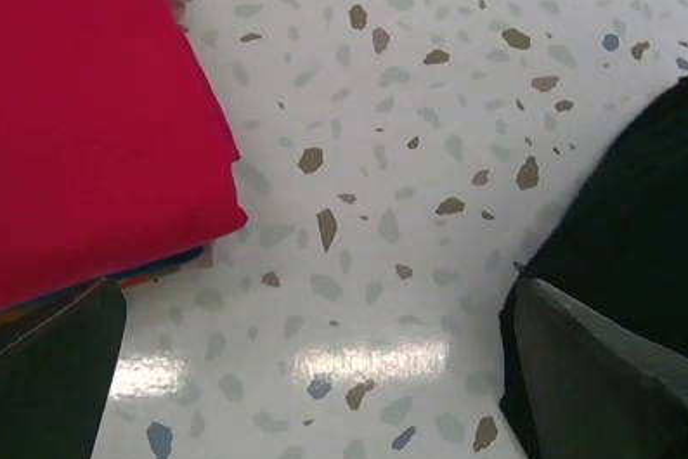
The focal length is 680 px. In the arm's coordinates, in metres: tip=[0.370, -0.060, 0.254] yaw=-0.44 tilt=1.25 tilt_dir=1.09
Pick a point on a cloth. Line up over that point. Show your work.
Cloth: at (9, 137)
Spot straight below the gripper: (289, 400)
Gap right in the image ≈ -0.126 m
Gap up in the image ≈ 0.096 m
Image right, in the arm's axes = (cos(yaw), sin(yaw)) = (cos(-0.44), sin(-0.44)) = (0.905, -0.426)
Image up, in the arm's axes = (-sin(yaw), cos(yaw)) = (0.426, 0.905)
Move = gap right * image right + gap up * image up = -0.126 * (0.905, -0.426) + 0.096 * (0.426, 0.905) = (-0.073, 0.141) m
Target = tip + move = (0.370, -0.060) + (-0.073, 0.141) = (0.297, 0.081) m
Length of the move = sqrt((-0.073)^2 + 0.141^2) = 0.159 m
Lined up before the move (within 0.02 m)? 0.159 >= 0.02, so no
